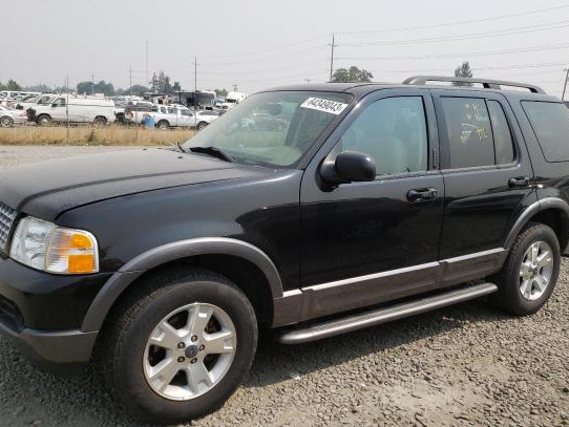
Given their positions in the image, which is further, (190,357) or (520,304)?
(520,304)

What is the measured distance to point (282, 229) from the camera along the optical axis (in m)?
3.12

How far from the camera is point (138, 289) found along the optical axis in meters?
2.76

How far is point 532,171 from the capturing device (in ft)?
14.7

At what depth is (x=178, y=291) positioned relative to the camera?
2778 millimetres

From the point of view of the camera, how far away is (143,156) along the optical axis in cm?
380

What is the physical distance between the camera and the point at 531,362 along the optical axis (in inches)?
151

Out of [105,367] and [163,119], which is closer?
[105,367]

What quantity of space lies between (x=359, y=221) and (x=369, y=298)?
55cm

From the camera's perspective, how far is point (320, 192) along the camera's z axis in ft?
10.6

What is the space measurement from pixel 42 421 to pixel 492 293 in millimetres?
3508

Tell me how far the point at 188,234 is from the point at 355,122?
1.38 metres

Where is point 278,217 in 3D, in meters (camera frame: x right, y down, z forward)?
(-0.03, 0.02, 3.10)

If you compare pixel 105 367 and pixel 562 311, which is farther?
pixel 562 311

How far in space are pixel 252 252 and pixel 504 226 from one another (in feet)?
7.68

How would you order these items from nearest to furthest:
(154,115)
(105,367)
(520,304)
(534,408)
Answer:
(105,367) → (534,408) → (520,304) → (154,115)

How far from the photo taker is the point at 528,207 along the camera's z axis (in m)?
4.43

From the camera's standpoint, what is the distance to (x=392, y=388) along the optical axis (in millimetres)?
3400

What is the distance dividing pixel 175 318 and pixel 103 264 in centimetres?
51

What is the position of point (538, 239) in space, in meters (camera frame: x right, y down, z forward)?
(2.17, 0.22, 4.62)

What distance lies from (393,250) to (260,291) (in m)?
0.98

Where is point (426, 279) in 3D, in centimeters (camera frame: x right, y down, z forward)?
(102, 47, 387)

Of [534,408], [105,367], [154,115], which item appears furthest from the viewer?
[154,115]
